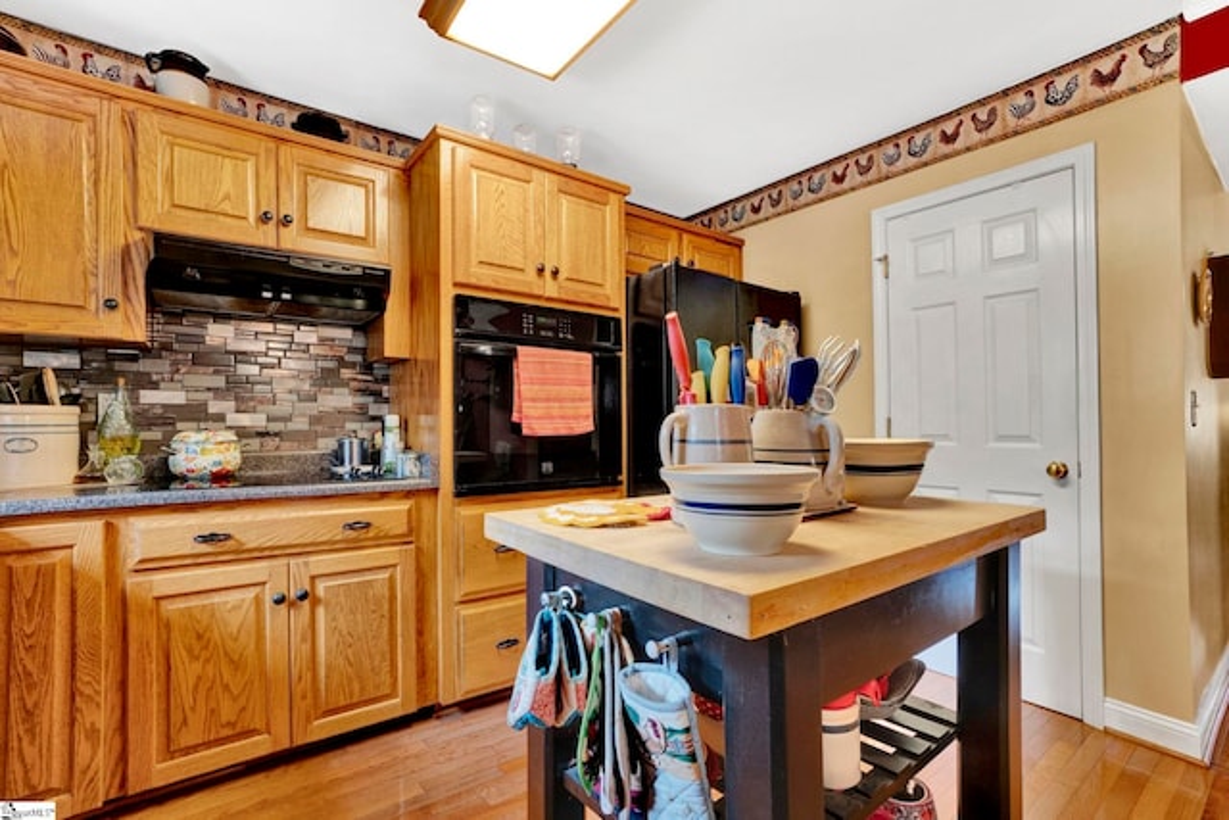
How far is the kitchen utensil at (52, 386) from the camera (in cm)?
185.1
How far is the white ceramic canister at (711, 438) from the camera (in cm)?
85.2
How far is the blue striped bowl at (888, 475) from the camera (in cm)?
103.6
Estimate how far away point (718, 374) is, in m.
0.90
